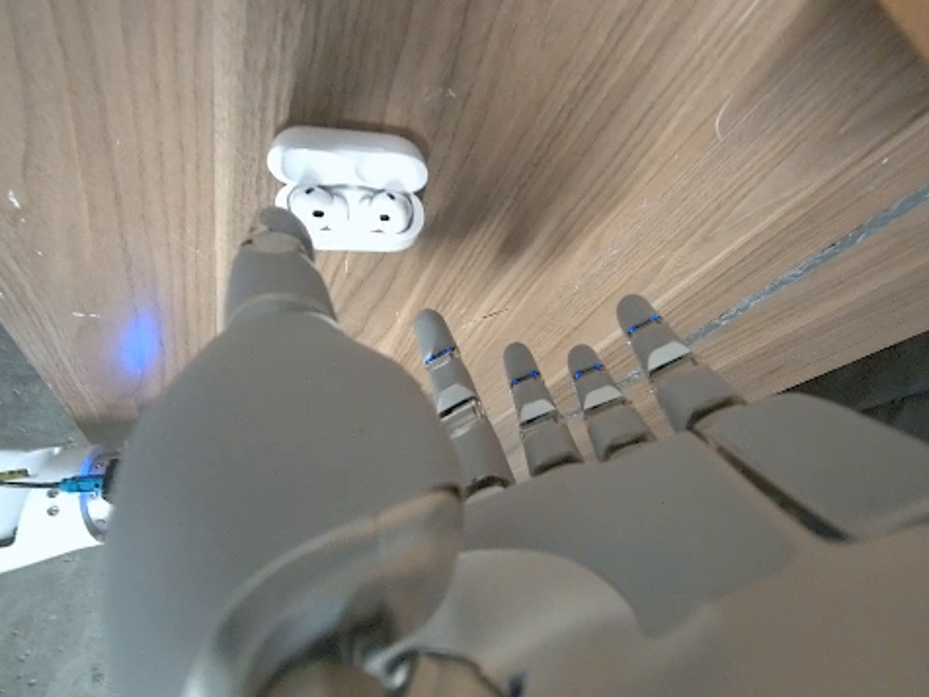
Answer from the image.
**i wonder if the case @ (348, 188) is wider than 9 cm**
no

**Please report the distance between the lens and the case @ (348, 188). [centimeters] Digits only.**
17.6

